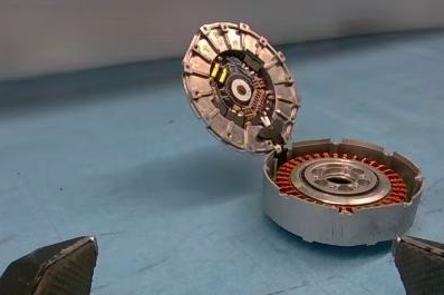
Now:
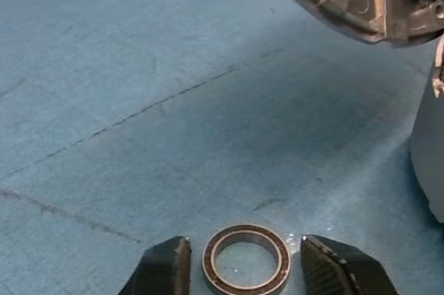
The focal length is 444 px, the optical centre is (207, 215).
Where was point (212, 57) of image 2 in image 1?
[293, 271]
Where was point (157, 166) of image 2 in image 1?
out of view
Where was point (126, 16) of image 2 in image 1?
[241, 223]
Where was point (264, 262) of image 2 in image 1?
out of view
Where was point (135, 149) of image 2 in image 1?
out of view
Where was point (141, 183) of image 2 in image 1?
out of view
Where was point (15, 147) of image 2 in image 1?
out of view
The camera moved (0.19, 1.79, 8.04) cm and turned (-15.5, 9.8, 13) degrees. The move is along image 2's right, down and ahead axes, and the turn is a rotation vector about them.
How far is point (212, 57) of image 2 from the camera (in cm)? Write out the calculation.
Same point in image 1: (293, 271)
Lens distortion: small
Corrected for the turn = (293, 271) rotated by (15.5, -9.8, -13) degrees = (213, 139)
Parallax in y = 139 - 57 = 82 px
Pixels from centre = 139 - 215 = -76 px
Depth = (focal length · move down - pixels from centre · move ahead) / parallax = (444 · 1.79 - (-76) · 8.04) / 82 = (794.76 - (-611.04)) / 82 = 1405.8 / 82 = 17.1 cm
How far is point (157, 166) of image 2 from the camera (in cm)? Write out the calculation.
Same point in image 1: out of view, so can't triangulate
Depth ≈ 13.1 cm
